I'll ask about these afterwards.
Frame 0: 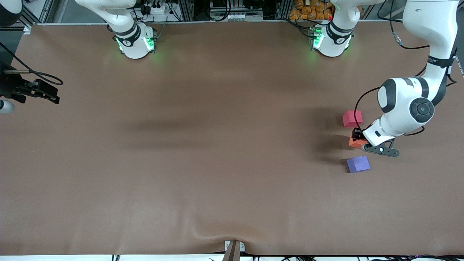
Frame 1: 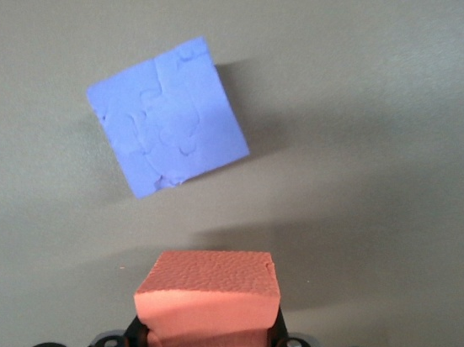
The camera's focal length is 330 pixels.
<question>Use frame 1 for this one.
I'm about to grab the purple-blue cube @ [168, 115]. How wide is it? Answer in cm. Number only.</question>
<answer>5.9</answer>
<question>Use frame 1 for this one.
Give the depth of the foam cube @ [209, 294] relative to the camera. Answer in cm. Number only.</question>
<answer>12.8</answer>
